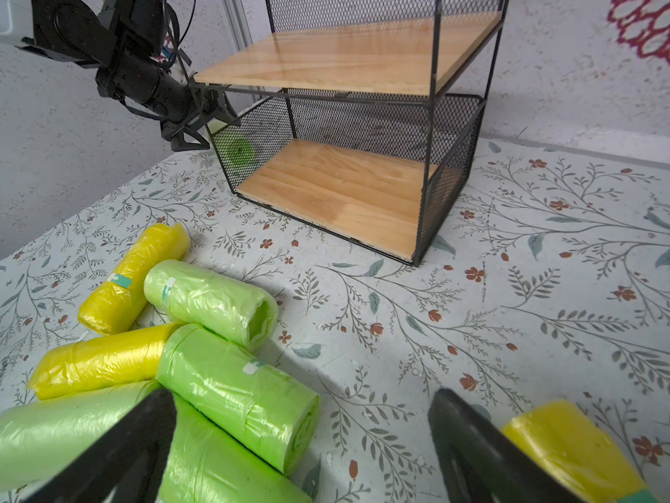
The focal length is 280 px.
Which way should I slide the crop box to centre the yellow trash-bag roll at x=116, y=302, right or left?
left

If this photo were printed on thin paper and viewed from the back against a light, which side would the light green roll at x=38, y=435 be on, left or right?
right

